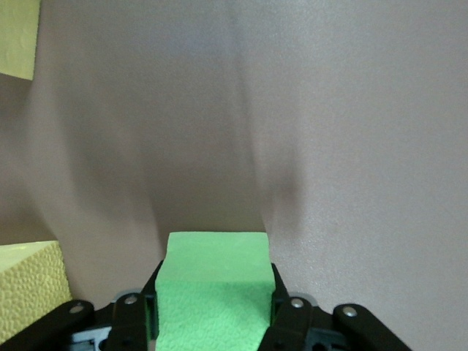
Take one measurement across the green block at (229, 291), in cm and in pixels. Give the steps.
True size ≈ 5.1 cm
Edge pixels: (156, 291), (273, 291)
Size in pixels = 273 − 156 = 117 px
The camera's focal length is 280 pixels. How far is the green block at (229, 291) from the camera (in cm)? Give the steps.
Distance = focal length × true size ÷ size in pixels = 280 × 5.1 ÷ 117 = 12.2 cm
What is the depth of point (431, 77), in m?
0.156
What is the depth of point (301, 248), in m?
0.178
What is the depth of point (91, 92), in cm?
17.1
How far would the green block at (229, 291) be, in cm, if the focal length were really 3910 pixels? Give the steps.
Distance = focal length × true size ÷ size in pixels = 3910 × 5.1 ÷ 117 = 170.4 cm
